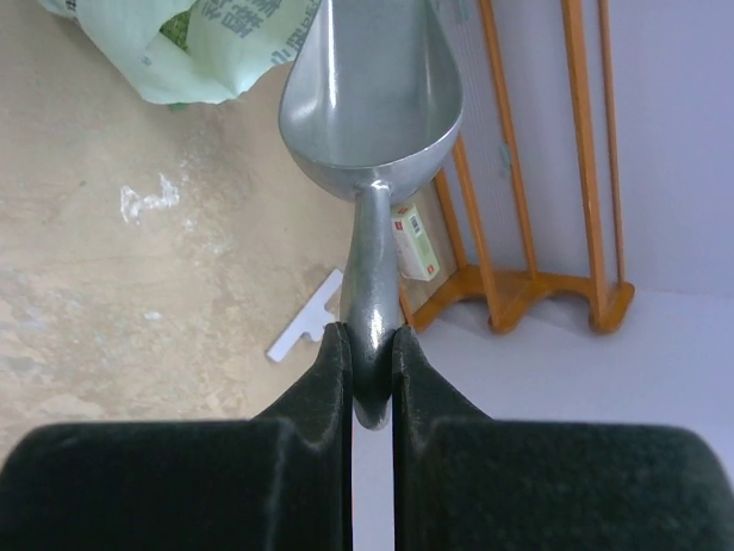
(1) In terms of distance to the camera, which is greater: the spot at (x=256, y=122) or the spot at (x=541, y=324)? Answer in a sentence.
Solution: I think the spot at (x=541, y=324).
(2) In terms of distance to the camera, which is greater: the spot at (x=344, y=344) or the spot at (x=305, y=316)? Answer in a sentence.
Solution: I think the spot at (x=305, y=316).
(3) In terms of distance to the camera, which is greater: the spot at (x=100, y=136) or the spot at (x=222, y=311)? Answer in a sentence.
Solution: I think the spot at (x=222, y=311).
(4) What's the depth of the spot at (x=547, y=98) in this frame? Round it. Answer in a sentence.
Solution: That's 60 centimetres.
